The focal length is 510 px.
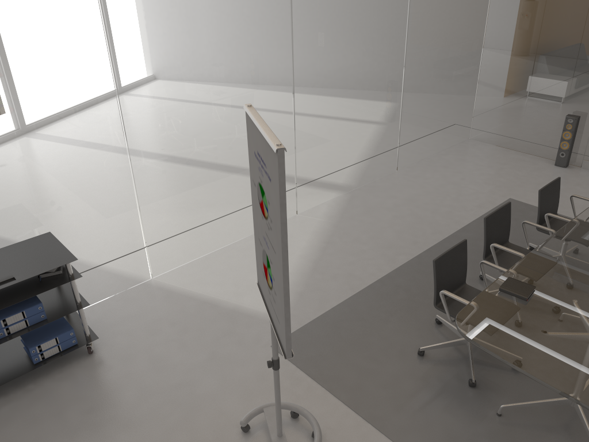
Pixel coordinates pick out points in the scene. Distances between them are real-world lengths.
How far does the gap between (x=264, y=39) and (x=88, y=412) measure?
350 cm

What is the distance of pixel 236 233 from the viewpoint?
5432mm

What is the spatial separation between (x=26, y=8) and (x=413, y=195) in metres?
4.55

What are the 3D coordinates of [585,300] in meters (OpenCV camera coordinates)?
(1.87, 0.51, 3.27)

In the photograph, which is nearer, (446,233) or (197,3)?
(197,3)

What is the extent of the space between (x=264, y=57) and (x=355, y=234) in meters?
2.07

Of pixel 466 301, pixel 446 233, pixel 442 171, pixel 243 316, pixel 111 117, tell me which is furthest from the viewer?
pixel 442 171

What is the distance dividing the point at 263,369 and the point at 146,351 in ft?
3.12

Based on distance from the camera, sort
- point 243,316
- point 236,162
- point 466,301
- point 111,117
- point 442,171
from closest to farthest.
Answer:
point 466,301, point 111,117, point 243,316, point 236,162, point 442,171

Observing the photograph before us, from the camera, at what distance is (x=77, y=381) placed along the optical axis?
3.74 m

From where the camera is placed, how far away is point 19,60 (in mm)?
3513

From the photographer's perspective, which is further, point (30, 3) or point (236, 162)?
point (236, 162)

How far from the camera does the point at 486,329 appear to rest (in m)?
3.04

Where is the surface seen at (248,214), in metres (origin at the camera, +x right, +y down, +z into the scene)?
(-0.49, -0.07, 5.46)

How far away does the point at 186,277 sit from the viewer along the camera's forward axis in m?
4.89

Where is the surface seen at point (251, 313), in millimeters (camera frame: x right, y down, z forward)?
(-374, 795, 4390)

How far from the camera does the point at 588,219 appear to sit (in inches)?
166

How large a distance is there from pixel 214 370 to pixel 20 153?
213cm

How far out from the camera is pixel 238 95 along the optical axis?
4.85m

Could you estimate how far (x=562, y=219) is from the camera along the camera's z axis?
4401 mm

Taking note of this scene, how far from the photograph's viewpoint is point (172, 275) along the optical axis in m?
4.94

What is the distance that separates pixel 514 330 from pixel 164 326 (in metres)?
2.71
